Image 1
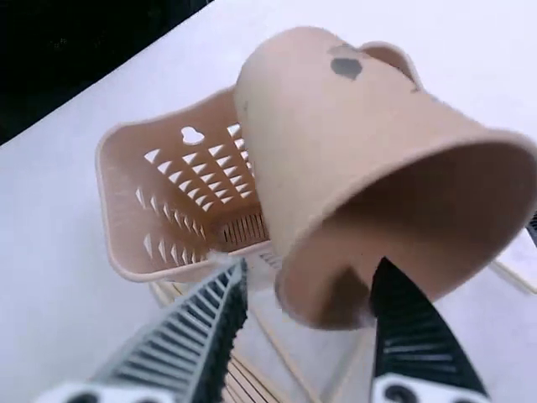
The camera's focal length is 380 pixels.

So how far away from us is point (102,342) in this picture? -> 0.314 m.
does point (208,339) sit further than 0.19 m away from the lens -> No.
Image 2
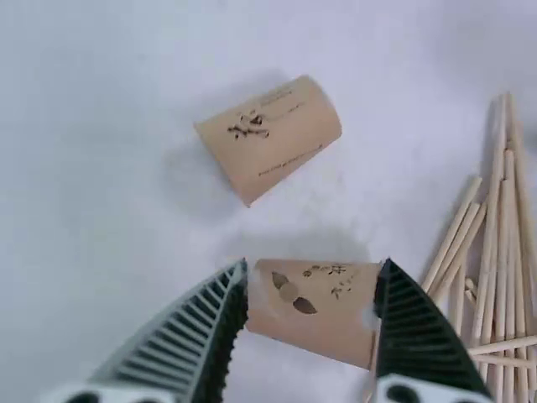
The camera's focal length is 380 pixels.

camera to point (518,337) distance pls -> 0.260 m.
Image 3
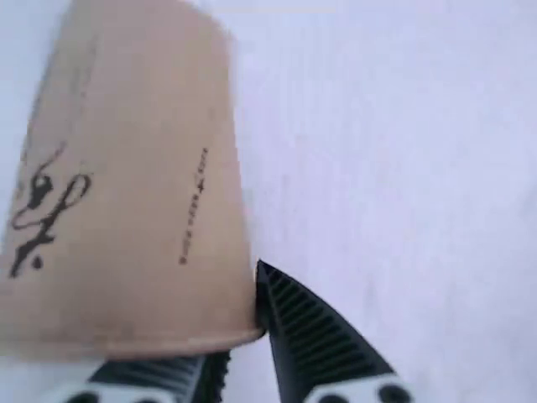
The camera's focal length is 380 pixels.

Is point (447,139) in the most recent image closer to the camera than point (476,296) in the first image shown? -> Yes.
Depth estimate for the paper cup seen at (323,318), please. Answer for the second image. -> 0.215 m.
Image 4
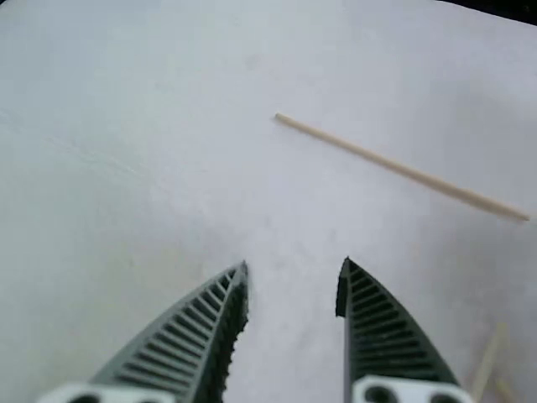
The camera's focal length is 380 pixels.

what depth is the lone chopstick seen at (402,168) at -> 0.266 m.
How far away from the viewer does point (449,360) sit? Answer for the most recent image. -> 0.202 m.
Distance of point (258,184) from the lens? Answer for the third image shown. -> 0.146 m.
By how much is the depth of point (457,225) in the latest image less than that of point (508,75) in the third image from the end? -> 0.044 m.
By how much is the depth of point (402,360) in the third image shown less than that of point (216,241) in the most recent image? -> 0.105 m.
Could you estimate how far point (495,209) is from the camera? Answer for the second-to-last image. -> 0.132 m.
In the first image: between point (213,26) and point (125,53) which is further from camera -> Point (125,53).
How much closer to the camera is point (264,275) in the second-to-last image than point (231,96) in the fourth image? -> 0.161 m.
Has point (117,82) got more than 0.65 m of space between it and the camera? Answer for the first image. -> No.
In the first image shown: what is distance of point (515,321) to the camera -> 0.270 m.
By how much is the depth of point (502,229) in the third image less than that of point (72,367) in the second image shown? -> 0.177 m.
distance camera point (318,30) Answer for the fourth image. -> 0.344 m.
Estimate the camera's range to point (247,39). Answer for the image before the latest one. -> 0.145 m.
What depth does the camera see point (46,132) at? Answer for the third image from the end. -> 0.325 m.
